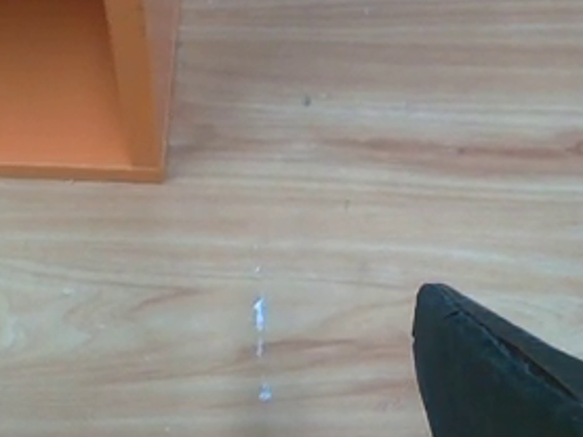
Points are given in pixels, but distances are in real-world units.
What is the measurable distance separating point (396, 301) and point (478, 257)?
41 millimetres

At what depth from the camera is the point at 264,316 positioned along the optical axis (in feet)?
1.07

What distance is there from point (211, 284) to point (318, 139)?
8.3 centimetres

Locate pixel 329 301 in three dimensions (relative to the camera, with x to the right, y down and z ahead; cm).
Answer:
(1.4, 3.3, 33.3)

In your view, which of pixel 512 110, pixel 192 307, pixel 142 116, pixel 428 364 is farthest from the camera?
pixel 512 110

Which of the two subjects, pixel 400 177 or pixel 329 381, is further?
pixel 400 177

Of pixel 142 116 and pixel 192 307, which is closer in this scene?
pixel 142 116

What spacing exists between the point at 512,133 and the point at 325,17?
0.337ft

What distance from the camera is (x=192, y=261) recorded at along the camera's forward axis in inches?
13.19

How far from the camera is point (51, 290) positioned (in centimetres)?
32.3

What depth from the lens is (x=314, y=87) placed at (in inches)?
14.88

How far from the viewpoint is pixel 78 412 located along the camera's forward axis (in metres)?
0.30

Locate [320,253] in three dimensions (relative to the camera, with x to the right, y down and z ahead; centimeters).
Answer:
(1.1, 1.4, 34.2)

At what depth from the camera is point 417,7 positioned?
404mm

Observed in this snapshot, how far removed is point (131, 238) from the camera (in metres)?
0.34

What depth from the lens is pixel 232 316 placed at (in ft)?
1.07

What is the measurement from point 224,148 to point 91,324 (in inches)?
3.82

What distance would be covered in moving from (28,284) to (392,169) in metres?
0.16

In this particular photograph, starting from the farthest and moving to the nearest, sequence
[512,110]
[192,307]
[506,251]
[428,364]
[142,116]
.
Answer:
[512,110]
[506,251]
[192,307]
[142,116]
[428,364]

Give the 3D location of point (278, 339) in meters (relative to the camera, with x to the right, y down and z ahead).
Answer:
(-0.006, 0.047, 0.324)

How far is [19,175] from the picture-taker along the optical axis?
342 mm

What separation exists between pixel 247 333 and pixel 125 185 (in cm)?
8.3
